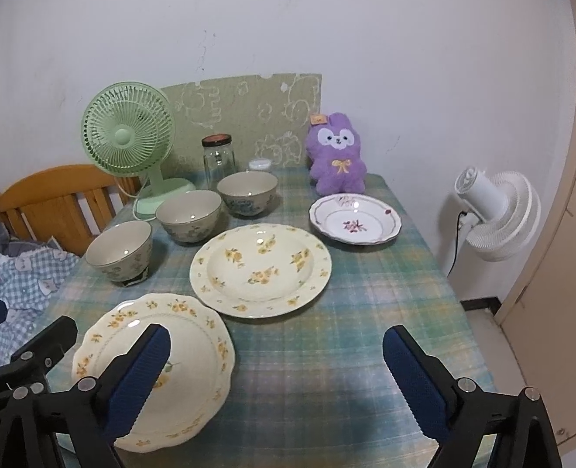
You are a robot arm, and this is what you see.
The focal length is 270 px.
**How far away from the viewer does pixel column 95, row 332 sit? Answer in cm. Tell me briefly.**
Somewhere near 27.2 cm.

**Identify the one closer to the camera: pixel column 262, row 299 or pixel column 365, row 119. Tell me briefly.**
Pixel column 262, row 299 is closest.

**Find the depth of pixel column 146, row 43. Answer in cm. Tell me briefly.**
That's 51.1 cm.

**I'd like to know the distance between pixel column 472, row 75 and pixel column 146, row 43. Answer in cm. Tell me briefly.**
They're about 91.5 cm apart.

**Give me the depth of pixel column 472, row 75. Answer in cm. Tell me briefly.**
The depth is 55.1 cm.

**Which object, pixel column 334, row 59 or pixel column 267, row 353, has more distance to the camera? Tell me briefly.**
Pixel column 334, row 59 is farther.

